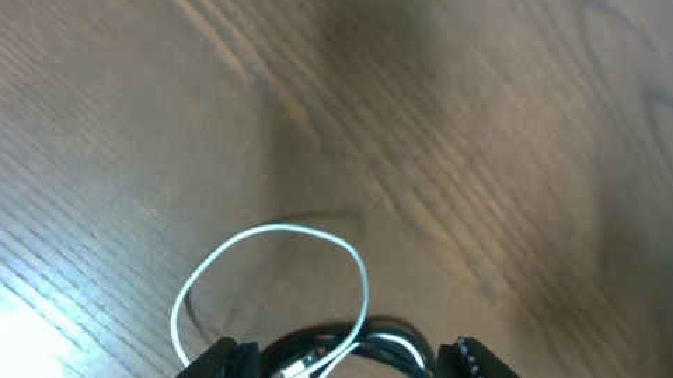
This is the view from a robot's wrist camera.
The picture puts point x=261, y=122 at a depth of 0.292 metres.
The distance separating point x=338, y=291 and point x=174, y=331 is roughly 0.105 metres.
From the camera's viewpoint, the closer of point x=670, y=195 and point x=439, y=0 is point x=439, y=0.
From where the picture was taken, point x=174, y=331 is about 0.271 metres away.
From where the picture was taken, point x=275, y=20 is about 0.297 metres away.
The distance from the camera to point x=338, y=291 is 0.306 metres.
In camera coordinates, point x=68, y=45 has a depth of 0.258 metres.
